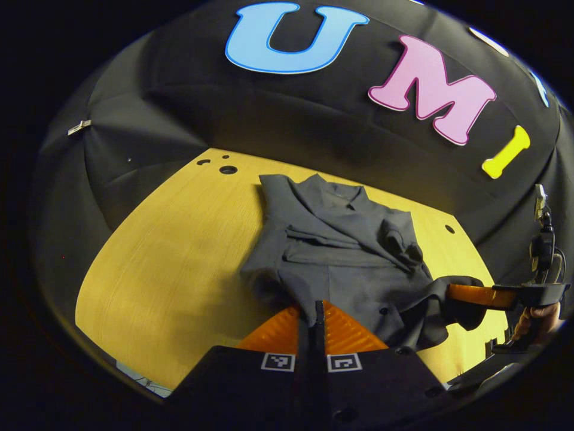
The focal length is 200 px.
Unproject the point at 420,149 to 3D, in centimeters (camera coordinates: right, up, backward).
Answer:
(39.9, 23.8, -44.9)

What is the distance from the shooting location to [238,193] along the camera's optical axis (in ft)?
1.53

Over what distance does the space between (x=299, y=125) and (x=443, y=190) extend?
59.7 centimetres

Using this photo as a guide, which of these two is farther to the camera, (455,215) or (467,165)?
(455,215)

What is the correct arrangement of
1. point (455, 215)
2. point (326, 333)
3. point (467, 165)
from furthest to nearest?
point (455, 215), point (467, 165), point (326, 333)

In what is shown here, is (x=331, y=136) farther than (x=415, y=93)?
Yes

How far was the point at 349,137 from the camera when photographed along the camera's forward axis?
0.49 meters

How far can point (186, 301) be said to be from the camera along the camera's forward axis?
0.23 m

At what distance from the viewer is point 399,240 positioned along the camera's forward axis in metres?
0.33

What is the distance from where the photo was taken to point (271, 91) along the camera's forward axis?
0.41 m

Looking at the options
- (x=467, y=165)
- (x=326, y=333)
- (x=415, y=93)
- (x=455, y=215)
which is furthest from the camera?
(x=455, y=215)

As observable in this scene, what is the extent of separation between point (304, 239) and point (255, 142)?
0.41 metres

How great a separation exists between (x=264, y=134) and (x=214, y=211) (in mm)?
316

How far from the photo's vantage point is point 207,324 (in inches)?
8.23

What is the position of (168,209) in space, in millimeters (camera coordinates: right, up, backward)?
(-271, 18, -378)

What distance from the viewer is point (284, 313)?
0.362 feet

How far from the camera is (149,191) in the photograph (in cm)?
58.4

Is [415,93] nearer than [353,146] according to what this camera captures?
Yes

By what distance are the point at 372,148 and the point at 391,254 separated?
36.5 cm

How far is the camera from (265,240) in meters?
0.33

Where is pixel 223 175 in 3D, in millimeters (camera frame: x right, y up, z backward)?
(-184, 129, -522)

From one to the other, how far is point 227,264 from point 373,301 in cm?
25.7

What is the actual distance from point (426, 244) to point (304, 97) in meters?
0.57
